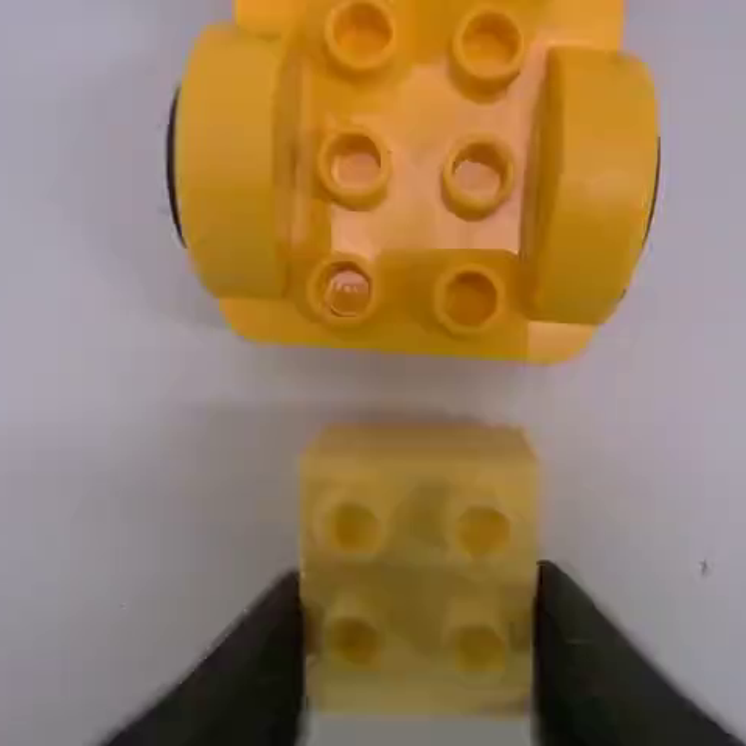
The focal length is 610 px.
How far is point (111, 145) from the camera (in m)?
0.098
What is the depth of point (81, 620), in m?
0.104
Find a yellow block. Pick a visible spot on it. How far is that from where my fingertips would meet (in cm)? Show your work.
Where the fingertips would meet: pixel (422, 599), depth ≈ 9.5 cm
Yellow block: pixel (417, 513), depth ≈ 7.8 cm
Ahead = object depth - fingertip depth = 7.8 - 9.5 = -1.7 cm
Right of the fingertips ≈ -0.1 cm
Down from the fingertips ≈ -1.7 cm
Straight-line distance = √(ahead² + right² + down²) = √((-1.7)² + (-0.1)² + (-1.7)²) = 2.4 cm
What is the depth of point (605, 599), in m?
0.105
